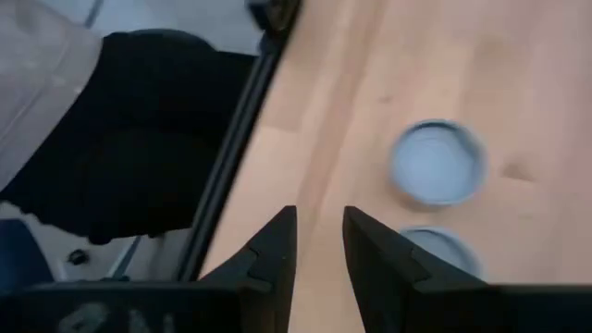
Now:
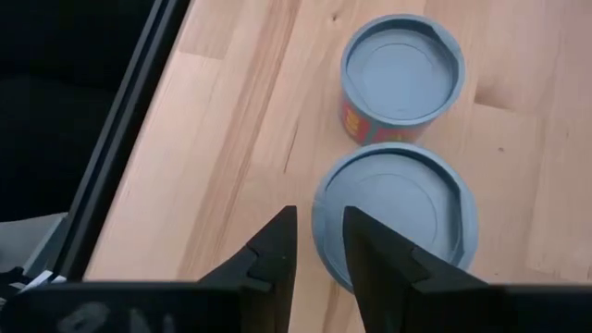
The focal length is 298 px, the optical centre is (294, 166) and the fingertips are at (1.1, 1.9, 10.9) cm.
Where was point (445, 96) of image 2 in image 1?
[470, 183]
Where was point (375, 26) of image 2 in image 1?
[415, 126]
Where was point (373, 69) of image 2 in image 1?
[414, 158]
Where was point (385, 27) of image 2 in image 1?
[423, 126]
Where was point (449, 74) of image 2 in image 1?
[473, 165]
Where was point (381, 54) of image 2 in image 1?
[420, 146]
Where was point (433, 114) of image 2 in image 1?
[460, 198]
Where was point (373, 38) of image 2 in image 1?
[414, 134]
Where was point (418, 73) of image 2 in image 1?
[449, 163]
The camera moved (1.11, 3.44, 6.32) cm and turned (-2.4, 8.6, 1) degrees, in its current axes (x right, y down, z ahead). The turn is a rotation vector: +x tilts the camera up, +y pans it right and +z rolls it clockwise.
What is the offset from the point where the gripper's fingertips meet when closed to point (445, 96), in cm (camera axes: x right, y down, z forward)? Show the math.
In image 1: (470, 183)
Lens distortion: small
With the camera's turn undone = (470, 183) rotated by (2.4, -8.6, -1) degrees = (414, 167)
Disparity in y = 167 − 96 = 71 px
Pixels from centre = 167 − 166 = 1 px
Depth = (focal length × move down − pixels from centre × move ahead) ÷ disparity = (298 × 3.44 − 1 × 6.32) ÷ 71 = (1025.12 − 6.32) ÷ 71 = 1018.8 ÷ 71 = 14.3 cm
Right of the camera = (x − centre x) × depth ÷ focal length = (445 − 294) × 14.3 ÷ 298 = 7.2 cm
Down from the camera = (y − centre y) × depth ÷ focal length = (96 − 166) × 14.3 ÷ 298 = -3.4 cm
Offset = (right, down, depth) − fingertips = (7.2, -3.4, 14.3) − (1.1, 1.9, 10.9) = (6.1, -5.3, 3.4) cm
Would the fingertips close on that exact spot? no
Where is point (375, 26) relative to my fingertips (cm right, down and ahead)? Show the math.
In image 1: (415, 126)
Lens distortion: small
With the camera's turn undone = (415, 126) rotated by (2.4, -8.6, -1) degrees = (365, 114)
Disparity in y = 114 − 26 = 88 px
Pixels from centre = 114 − 166 = -52 px
Depth = (focal length × move down − pixels from centre × move ahead) ÷ disparity = (298 × 3.44 − (-52) × 6.32) ÷ 88 = (1025.12 − (-328.64)) ÷ 88 = 1353.76 ÷ 88 = 15.4 cm
Right of the camera = (x − centre x) × depth ÷ focal length = (375 − 294) × 15.4 ÷ 298 = 4.2 cm
Down from the camera = (y − centre y) × depth ÷ focal length = (26 − 166) × 15.4 ÷ 298 = -7.2 cm
Offset = (right, down, depth) − fingertips = (4.2, -7.2, 15.4) − (1.1, 1.9, 10.9) = (3.1, -9.1, 4.5) cm
Would the fingertips close on that exact spot? no
